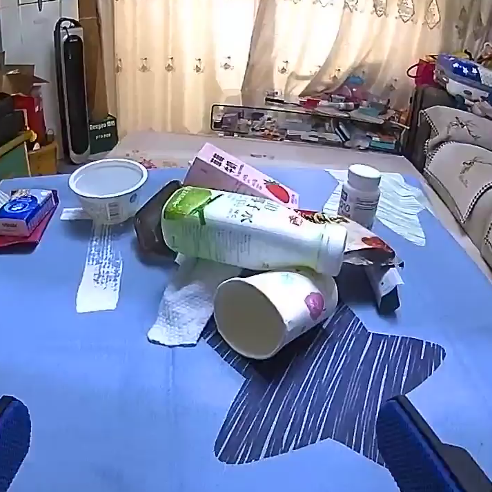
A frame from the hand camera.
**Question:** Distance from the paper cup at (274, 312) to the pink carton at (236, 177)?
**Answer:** Around 18.6 cm

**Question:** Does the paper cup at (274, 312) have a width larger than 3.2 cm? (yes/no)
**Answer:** Yes

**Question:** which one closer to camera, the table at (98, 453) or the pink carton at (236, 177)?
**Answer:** The table

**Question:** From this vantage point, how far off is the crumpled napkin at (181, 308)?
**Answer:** Around 36.1 cm

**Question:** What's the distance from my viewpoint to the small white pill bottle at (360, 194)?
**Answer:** Around 45.7 cm

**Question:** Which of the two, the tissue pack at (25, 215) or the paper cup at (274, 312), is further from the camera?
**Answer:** The tissue pack

